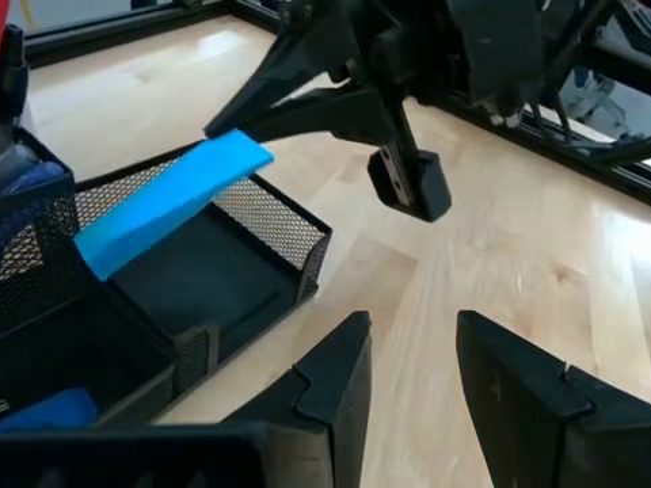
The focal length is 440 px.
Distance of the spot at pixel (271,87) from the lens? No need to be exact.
It's about 0.20 m away.

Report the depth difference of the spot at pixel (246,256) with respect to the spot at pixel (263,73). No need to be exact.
It's 0.08 m farther away.

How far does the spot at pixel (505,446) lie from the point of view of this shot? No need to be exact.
Approximately 0.07 m.

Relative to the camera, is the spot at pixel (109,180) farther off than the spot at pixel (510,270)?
No.

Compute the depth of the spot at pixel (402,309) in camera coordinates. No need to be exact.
0.28 m from the camera.

